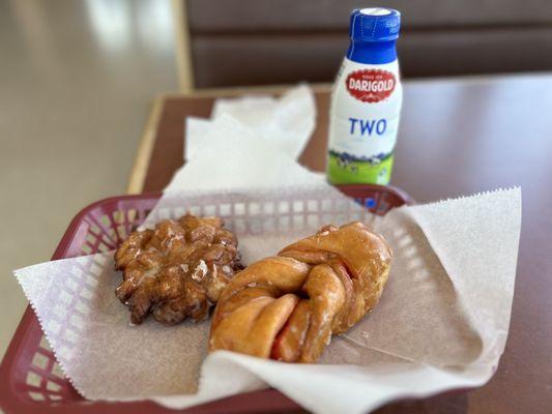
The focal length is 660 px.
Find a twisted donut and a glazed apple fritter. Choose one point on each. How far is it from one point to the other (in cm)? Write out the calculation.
Twisted donut: at (302, 294), depth: about 51.7 cm
Glazed apple fritter: at (176, 268), depth: about 55.0 cm
Difference in the image plane: about 10.5 cm
Depth difference = 55.0 - 51.7 = 3.3 cm
Total distance = sqrt(difference in the image plane^2 + depth difference^2) = sqrt(10.5^2 + 3.3^2) = 11.0 cm
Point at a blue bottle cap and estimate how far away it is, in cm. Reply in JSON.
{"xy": [375, 24], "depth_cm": 55.1}
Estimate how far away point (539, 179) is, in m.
0.72
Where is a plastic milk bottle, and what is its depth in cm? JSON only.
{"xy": [367, 100], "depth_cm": 59.0}
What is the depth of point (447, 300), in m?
0.53
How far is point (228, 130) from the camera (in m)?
0.68
